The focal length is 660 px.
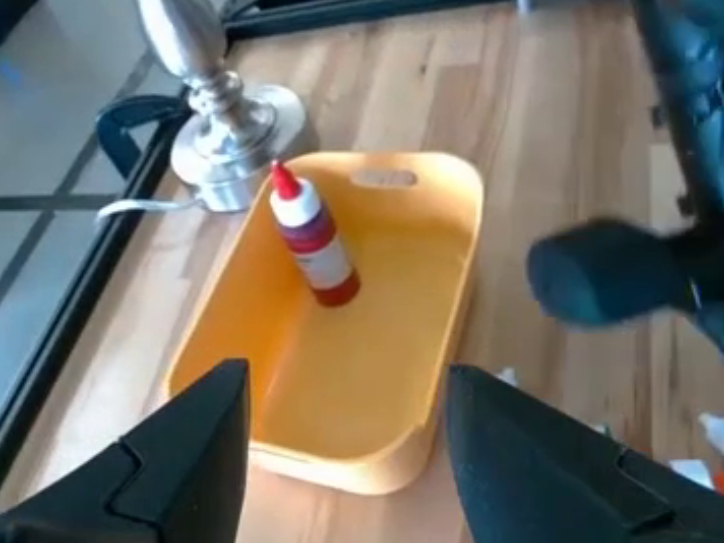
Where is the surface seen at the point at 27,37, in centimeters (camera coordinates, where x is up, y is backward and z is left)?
(111.7, -300.3, 159.5)

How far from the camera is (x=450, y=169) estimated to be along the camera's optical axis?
41.8cm

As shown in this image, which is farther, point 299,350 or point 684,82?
point 299,350

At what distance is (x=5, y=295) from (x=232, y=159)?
1.659m

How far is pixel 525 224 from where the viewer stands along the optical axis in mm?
467

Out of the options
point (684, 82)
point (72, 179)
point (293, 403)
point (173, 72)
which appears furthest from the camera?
point (72, 179)

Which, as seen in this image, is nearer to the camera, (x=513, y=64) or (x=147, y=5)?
(x=147, y=5)

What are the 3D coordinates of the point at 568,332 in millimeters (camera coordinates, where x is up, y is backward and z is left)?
(-37, -407, -122)

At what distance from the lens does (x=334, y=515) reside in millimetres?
376

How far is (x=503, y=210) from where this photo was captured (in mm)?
480

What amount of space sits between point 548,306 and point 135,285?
1.211 feet

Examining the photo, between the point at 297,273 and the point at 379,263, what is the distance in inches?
2.32

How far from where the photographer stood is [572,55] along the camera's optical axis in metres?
0.561

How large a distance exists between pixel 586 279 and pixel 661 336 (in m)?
0.159

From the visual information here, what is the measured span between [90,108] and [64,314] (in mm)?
2182

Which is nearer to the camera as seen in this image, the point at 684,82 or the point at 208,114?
the point at 684,82

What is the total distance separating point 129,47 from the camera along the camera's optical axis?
8.745ft

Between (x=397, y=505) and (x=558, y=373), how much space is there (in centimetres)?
12.0

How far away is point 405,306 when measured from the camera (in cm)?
44.9

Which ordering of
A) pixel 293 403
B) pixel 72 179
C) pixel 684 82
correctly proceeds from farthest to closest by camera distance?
pixel 72 179
pixel 293 403
pixel 684 82

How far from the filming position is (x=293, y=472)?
0.369m

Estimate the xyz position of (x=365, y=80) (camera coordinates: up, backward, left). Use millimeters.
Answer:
(180, -625, -2)

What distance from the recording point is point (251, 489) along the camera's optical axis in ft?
1.306
